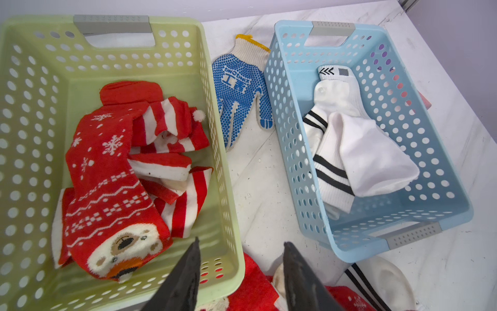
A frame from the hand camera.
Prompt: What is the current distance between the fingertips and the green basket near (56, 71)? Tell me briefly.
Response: About 328 mm straight-line.

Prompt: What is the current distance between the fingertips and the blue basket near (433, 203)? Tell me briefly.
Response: About 320 mm straight-line.

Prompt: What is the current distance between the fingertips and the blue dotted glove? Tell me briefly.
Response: About 287 mm straight-line.

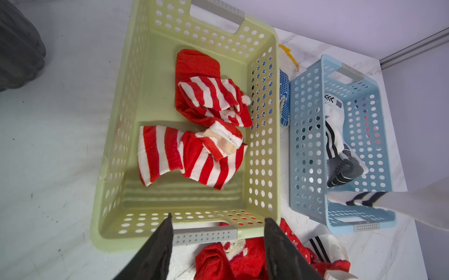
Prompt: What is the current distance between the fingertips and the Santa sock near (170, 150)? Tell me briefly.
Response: About 132 mm straight-line.

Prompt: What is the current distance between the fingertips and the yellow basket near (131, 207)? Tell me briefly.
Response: About 178 mm straight-line.

